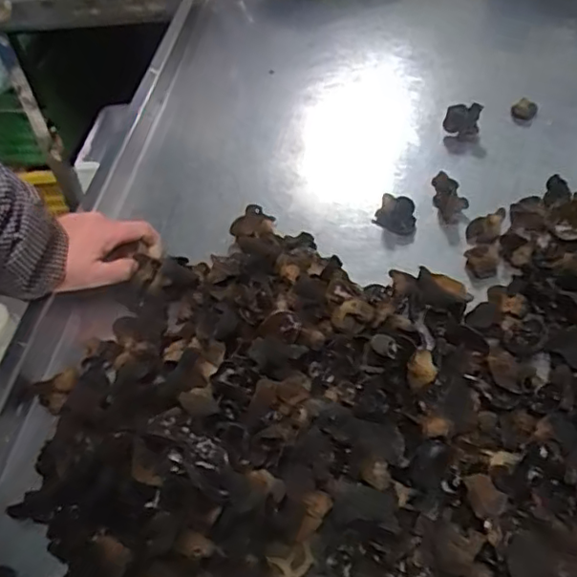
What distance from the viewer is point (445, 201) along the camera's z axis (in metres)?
0.666

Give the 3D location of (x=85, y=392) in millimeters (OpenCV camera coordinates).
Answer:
(-168, 86, 489)

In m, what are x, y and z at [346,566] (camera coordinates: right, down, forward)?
(0.037, 0.179, 0.380)

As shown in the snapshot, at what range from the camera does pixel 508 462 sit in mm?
417

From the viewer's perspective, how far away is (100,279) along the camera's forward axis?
0.576 meters

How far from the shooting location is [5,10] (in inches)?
48.62

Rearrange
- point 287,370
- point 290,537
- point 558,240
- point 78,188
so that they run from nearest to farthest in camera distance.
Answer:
point 290,537
point 287,370
point 558,240
point 78,188

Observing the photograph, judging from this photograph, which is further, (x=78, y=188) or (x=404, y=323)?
(x=78, y=188)

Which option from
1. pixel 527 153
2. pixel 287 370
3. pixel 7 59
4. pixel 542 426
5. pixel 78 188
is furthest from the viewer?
pixel 78 188

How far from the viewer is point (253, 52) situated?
137.9 centimetres

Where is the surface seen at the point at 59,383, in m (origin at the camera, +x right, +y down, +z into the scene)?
(-0.196, 0.082, 0.507)

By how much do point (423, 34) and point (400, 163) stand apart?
0.435m

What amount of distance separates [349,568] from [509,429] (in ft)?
0.539

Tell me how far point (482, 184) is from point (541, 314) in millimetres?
211

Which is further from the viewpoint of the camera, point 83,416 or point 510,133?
point 510,133

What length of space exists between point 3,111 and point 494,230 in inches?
52.93

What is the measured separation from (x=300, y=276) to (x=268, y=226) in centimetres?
9.2

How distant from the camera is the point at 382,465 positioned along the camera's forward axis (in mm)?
405

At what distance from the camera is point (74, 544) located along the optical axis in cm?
41.5

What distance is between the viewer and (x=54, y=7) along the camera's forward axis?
1.231 m

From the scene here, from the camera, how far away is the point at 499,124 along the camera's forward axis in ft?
2.585

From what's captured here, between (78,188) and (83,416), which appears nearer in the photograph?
(83,416)

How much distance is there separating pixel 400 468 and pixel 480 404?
0.310 feet
